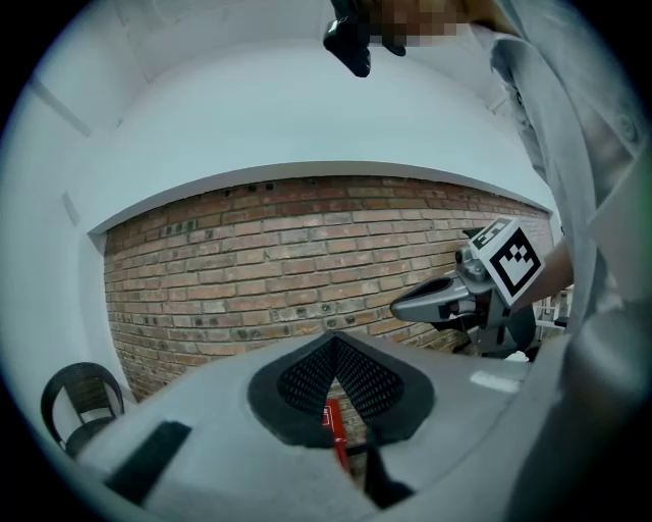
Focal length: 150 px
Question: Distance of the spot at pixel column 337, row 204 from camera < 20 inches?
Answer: nope

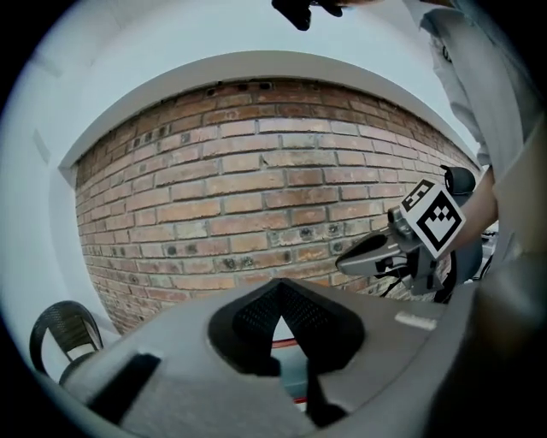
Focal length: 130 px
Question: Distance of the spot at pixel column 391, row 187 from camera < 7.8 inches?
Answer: nope

